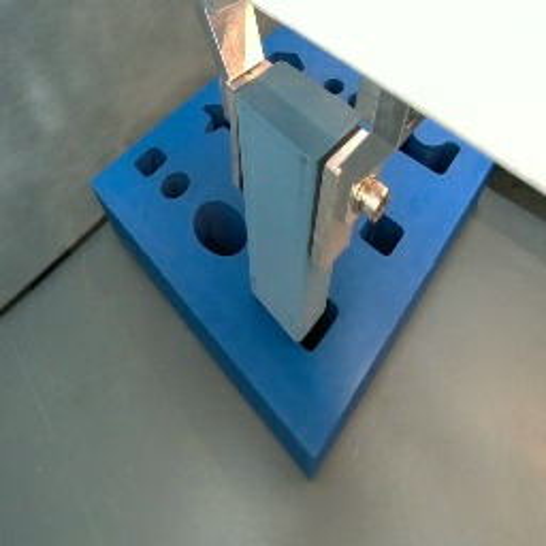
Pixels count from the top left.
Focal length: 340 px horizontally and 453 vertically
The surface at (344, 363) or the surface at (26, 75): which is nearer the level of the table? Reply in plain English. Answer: The surface at (344, 363) is lower.
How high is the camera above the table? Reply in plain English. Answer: The camera is at 22.0 centimeters.
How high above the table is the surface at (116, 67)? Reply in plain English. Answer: It's 6.5 centimeters up.
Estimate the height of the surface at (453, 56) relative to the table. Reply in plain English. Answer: It's 18.4 centimeters up.
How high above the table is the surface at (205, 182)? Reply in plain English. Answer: It's 4.9 centimeters up.
